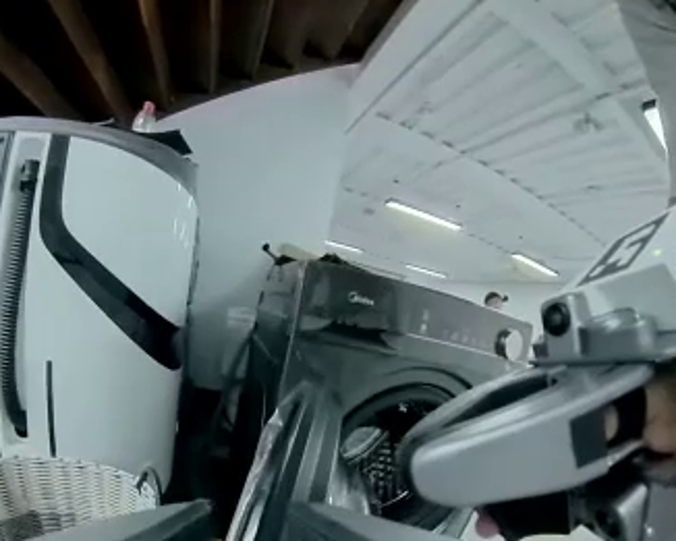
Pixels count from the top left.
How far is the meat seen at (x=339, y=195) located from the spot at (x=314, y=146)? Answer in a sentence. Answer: No meat in view, so I can't say.
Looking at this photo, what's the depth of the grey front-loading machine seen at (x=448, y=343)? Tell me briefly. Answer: About 62cm from the camera.
